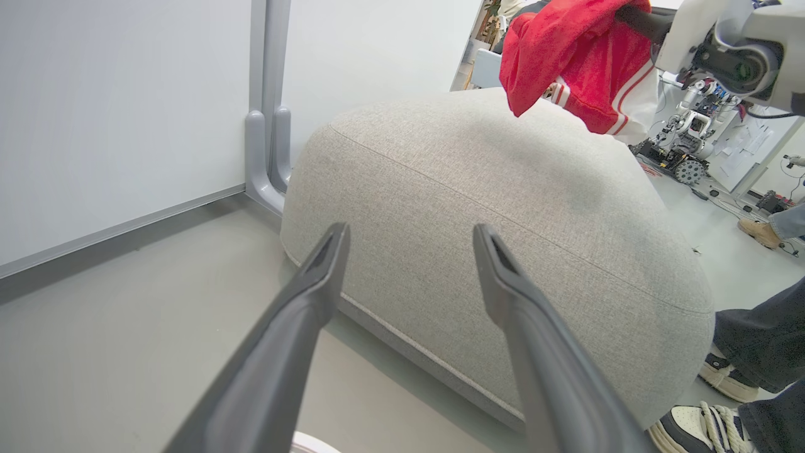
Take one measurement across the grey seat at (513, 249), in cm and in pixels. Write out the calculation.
Real size: about 49.7 cm
Edges: (330, 124), (695, 374)
Apparent size = sqrt((695 - 330)^2 + (374 - 124)^2) = 442 px
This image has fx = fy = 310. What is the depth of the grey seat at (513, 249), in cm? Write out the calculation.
Depth = focal length * real size / apparent size = 310 * 49.7 / 442 = 34.9 cm
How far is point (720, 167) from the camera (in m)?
2.73
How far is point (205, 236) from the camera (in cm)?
59.8
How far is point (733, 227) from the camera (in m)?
1.96
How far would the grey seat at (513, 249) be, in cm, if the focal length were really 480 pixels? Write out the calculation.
Depth = focal length * real size / apparent size = 480 * 49.7 / 442 = 54.0 cm
